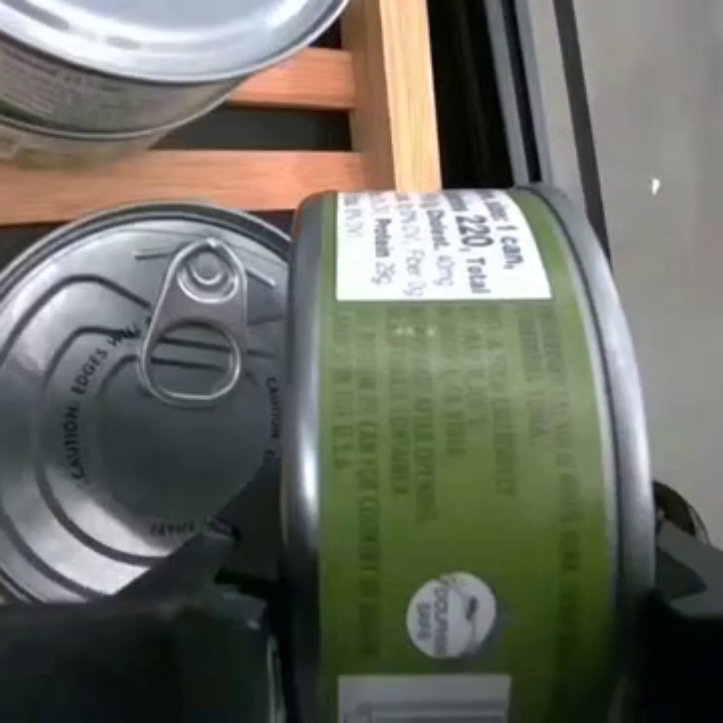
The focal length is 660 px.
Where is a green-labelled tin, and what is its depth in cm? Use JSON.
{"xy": [454, 462], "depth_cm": 6.7}
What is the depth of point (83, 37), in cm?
7.9
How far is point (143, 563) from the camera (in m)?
0.121
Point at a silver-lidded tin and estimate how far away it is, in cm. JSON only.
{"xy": [103, 434], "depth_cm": 11.7}
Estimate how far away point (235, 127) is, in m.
0.166
